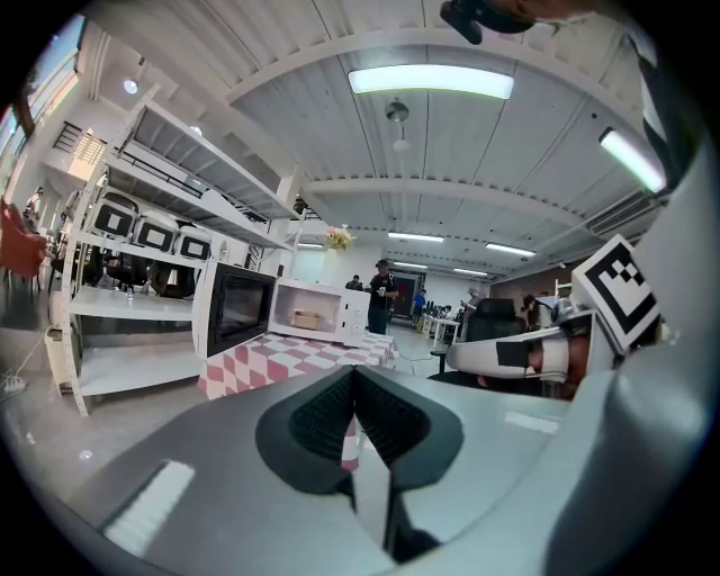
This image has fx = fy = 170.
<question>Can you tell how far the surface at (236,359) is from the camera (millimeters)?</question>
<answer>Somewhere near 505 mm.</answer>
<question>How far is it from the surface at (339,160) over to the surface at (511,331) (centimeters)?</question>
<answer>Looks like 291.0 cm.</answer>
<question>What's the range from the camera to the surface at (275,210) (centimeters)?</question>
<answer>187.9 cm from the camera.</answer>
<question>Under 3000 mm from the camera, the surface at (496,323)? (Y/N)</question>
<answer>Y</answer>
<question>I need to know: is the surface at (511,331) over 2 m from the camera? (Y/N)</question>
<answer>N</answer>
